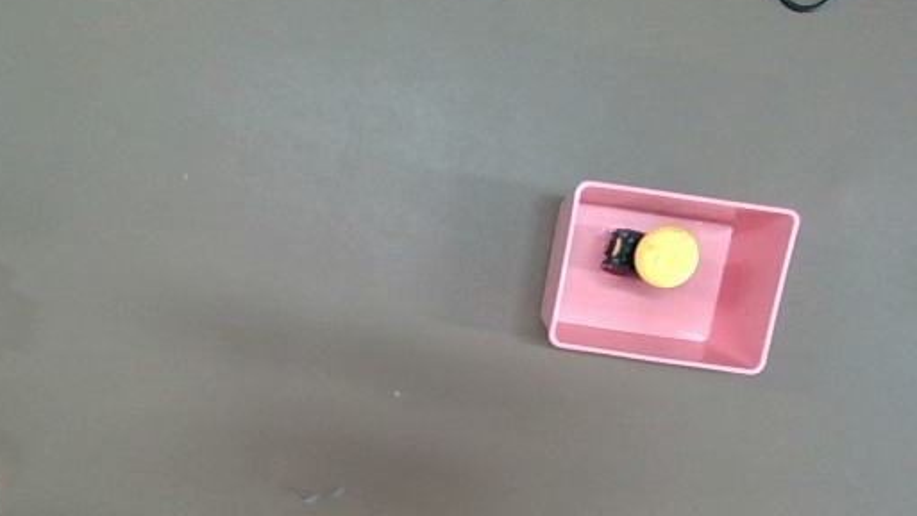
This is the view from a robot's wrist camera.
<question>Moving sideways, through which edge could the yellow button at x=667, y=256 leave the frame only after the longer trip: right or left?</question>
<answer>Left</answer>
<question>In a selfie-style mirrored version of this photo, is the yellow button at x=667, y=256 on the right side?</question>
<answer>No</answer>
